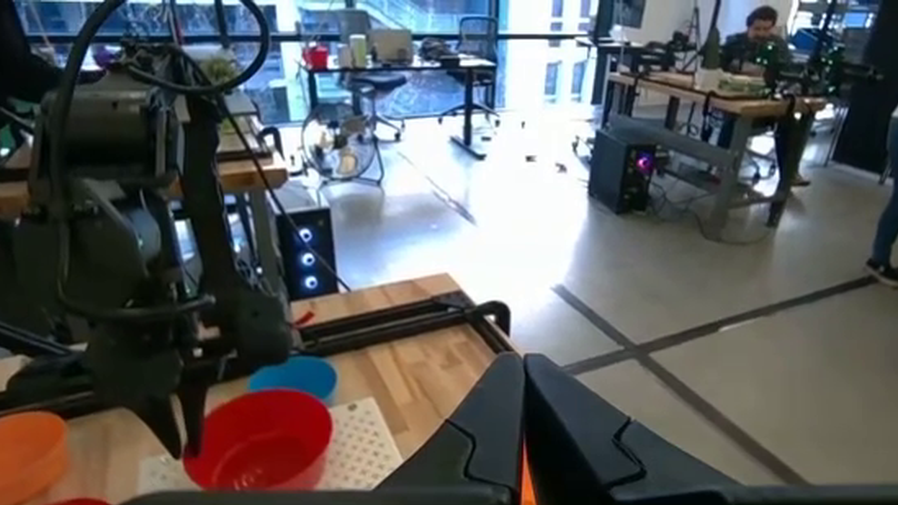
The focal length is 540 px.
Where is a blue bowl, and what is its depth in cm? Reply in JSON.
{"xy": [306, 375], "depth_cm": 75.6}
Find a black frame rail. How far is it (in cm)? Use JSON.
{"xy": [62, 394], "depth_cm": 71.5}
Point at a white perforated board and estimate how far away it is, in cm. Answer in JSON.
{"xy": [363, 458], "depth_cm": 48.8}
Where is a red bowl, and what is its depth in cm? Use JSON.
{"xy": [265, 430], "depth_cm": 50.5}
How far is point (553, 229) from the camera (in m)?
3.497
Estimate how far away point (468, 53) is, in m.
5.076
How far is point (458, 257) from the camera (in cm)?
310.5
